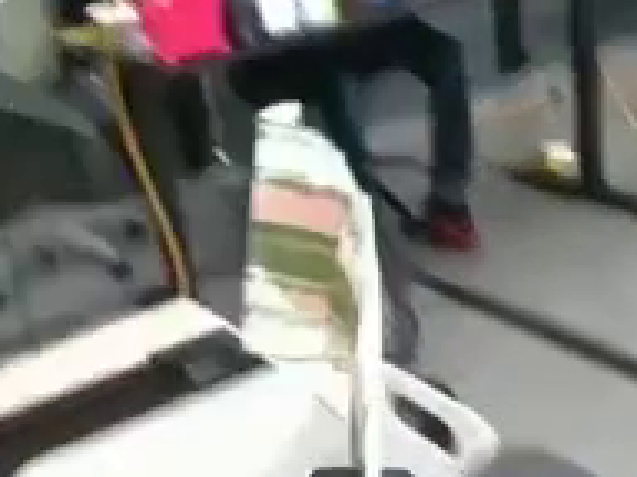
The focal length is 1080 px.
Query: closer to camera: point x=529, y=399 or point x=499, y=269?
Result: point x=529, y=399
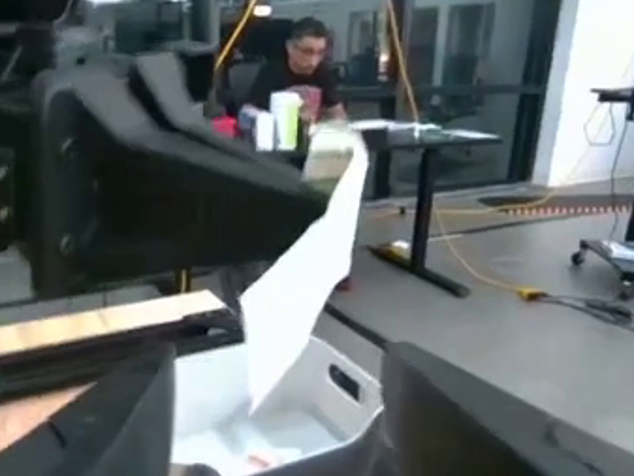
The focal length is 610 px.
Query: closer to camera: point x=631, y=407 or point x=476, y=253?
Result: point x=631, y=407
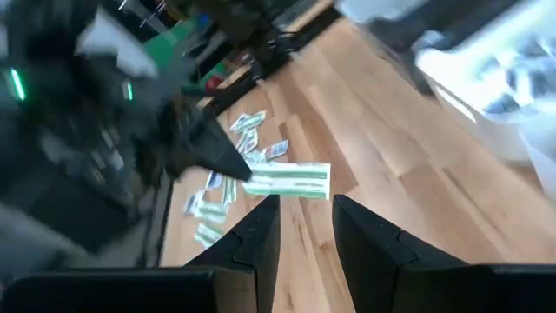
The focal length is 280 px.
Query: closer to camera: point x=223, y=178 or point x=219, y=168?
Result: point x=219, y=168
